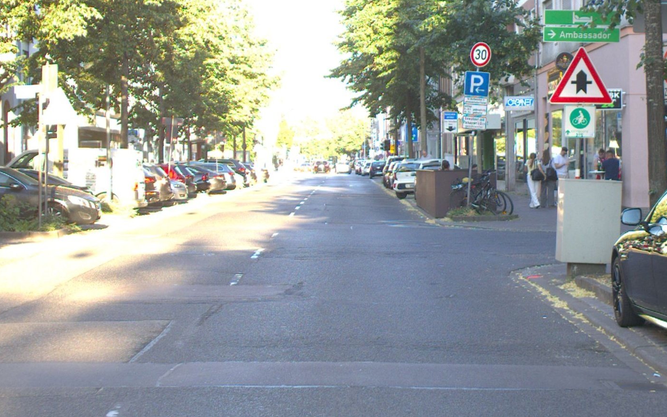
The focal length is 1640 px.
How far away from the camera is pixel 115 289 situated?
1940 centimetres

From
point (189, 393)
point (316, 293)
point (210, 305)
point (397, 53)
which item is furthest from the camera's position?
point (397, 53)

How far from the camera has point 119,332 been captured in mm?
14538

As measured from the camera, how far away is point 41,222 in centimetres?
3384

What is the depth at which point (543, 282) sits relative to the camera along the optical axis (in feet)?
68.7

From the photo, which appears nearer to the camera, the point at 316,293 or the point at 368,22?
the point at 316,293

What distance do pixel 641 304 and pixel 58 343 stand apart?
5.11 metres

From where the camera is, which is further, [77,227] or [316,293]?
[77,227]

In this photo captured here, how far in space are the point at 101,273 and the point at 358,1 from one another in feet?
164

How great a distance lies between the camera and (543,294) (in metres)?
19.2

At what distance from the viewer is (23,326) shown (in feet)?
49.9

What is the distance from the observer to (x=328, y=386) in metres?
11.1

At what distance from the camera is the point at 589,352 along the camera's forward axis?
1364cm

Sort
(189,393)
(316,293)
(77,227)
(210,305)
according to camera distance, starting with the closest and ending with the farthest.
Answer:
(189,393)
(210,305)
(316,293)
(77,227)

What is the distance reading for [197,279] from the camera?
822 inches

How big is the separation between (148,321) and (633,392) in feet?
19.6

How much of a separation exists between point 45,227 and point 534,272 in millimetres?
13817

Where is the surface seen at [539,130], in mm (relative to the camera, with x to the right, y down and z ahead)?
(7638, -2861, 60403)

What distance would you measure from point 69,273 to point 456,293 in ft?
19.0

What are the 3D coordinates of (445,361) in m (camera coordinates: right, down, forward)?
(0.88, 1.20, 12.91)

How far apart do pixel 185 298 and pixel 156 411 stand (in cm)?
849

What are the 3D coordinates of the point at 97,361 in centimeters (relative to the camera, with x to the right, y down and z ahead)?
(-180, 116, 1256)

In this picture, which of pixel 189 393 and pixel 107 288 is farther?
pixel 107 288
